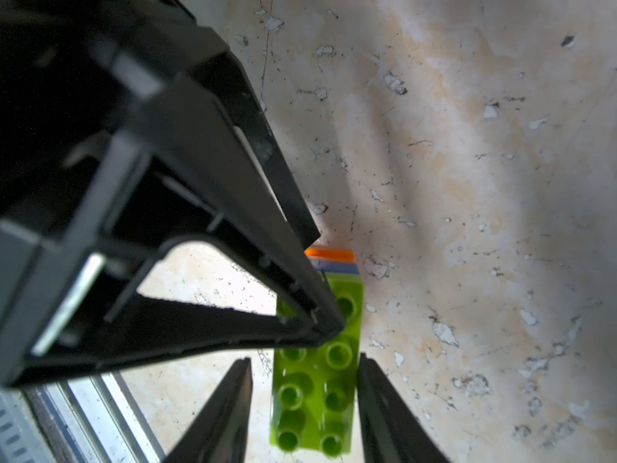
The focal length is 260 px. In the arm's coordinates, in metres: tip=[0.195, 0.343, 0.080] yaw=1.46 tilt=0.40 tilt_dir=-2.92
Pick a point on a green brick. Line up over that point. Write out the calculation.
Green brick: pixel (314, 393)
Where the gripper would land: (295, 374)
Offset right in the image: about 0.007 m
Offset up in the image: about -0.003 m
Image right, in the arm's axes = (cos(yaw), sin(yaw)) = (cos(1.46), sin(1.46)) = (0.111, 0.994)
Image up, in the arm's axes = (-sin(yaw), cos(yaw)) = (-0.994, 0.111)
Move = offset right * image right + offset up * image up = 0.007 * (0.111, 0.994) + (-0.003) * (-0.994, 0.111) = (0.004, 0.007) m
Target = tip + move = (0.195, 0.343) + (0.004, 0.007) = (0.199, 0.350) m
Length of the move = sqrt(0.004^2 + 0.007^2) = 0.008 m
Lined up to begin with (within 0.02 m)? 0.008 < 0.02, so yes
